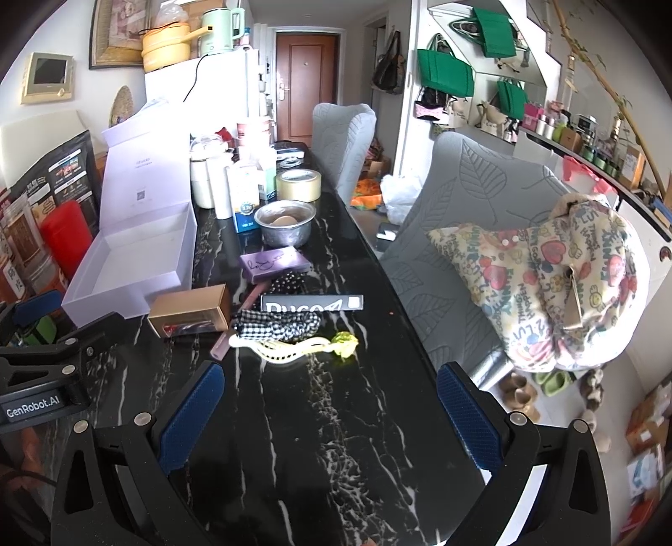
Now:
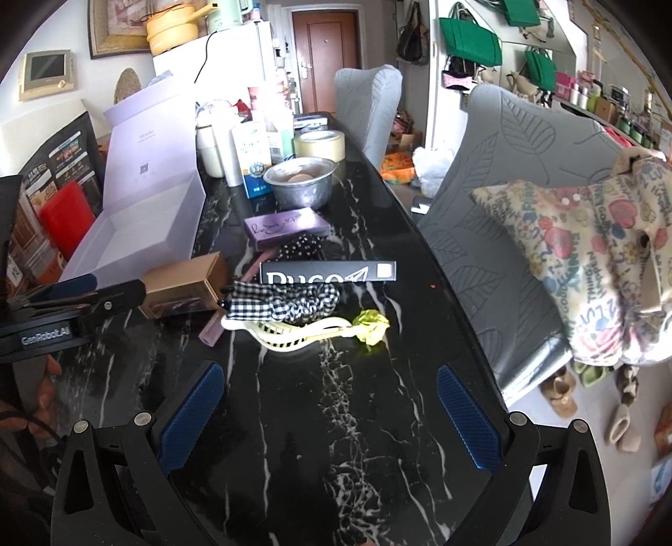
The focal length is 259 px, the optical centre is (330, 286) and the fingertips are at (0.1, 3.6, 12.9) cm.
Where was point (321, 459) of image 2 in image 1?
[313, 440]
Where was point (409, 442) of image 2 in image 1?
[376, 425]
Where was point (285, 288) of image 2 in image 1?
[280, 315]
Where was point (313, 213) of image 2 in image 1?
[296, 252]
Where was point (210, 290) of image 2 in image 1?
[221, 316]
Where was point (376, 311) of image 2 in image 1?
[348, 332]
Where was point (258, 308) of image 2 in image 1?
[262, 330]
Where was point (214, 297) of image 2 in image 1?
[224, 321]
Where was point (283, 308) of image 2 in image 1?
[280, 331]
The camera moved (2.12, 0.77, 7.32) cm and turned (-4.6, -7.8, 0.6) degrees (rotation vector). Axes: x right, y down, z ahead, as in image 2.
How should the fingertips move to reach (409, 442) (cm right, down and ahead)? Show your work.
In image 1: (376, 425)
Lens distortion: too large to triangulate
Estimated depth ≈ 15.1 cm
Right of the camera ≈ 5.5 cm
Down from the camera ≈ 10.9 cm
Offset = (right, down, depth) - fingertips = (5.5, 10.9, 15.1) - (0.1, 3.6, 12.9) = (5.4, 7.3, 2.2) cm
Between the fingers? no
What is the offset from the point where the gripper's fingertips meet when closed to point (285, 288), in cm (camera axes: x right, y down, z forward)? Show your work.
In image 1: (280, 315)
Lens distortion: small
With the camera's turn undone = (280, 315) rotated by (4.6, 7.8, -0.6) degrees = (316, 294)
Disparity in x = 316 - 285 = 31 px
Pixels from centre = 316 - 330 = -14 px
Depth = (focal length × move right - pixels from centre × move ahead) / disparity = (259 × 2.12 - (-14) × 7.32) / 31 = (549.08 - (-102.48)) / 31 = 651.56 / 31 = 21.0 cm
Right of the camera = (x - centre x) × depth / focal length = (285 - 330) × 21.0 / 259 = -3.6 cm
Down from the camera = (y - centre y) × depth / focal length = (288 - 286) × 21.0 / 259 = 0.2 cm
Offset = (right, down, depth) - fingertips = (-3.6, 0.2, 21.0) - (0.1, 3.6, 12.9) = (-3.7, -3.4, 8.1) cm
Between the fingers? no
